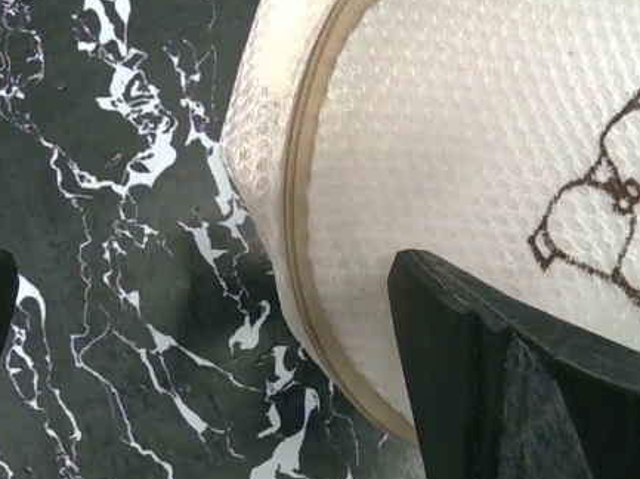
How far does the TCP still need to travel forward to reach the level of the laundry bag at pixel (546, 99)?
3.3 cm
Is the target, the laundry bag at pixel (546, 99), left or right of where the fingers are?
right
